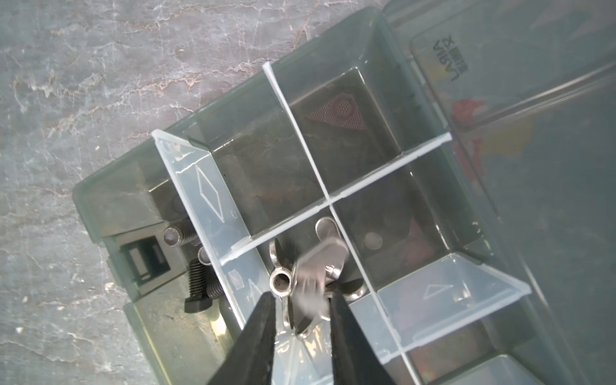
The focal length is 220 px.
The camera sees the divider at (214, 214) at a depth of 125 mm.
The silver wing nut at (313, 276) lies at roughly 136 mm from the camera.
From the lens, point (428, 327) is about 102 mm away.
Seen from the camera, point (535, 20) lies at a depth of 148 mm.
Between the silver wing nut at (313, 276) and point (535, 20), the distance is 222 mm.
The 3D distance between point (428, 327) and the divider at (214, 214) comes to 123 mm.
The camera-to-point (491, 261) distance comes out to 115 mm.
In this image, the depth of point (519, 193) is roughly 149 mm.
